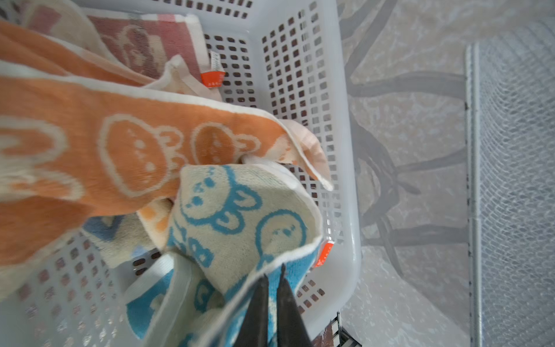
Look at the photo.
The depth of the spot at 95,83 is 99 millimeters.
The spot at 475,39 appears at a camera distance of 225 millimeters.
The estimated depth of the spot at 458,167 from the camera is 256 millimeters.
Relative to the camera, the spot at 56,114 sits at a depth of 85 millimeters.
